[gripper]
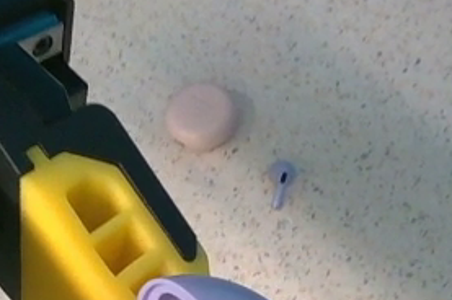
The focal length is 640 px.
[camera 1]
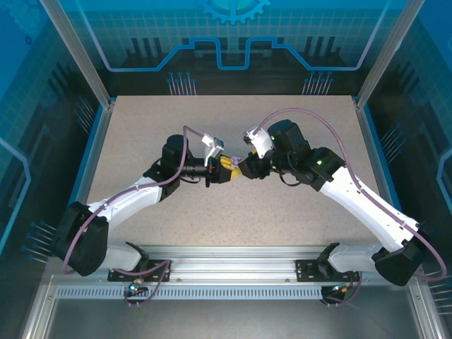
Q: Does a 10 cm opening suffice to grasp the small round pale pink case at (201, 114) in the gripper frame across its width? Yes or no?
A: Yes
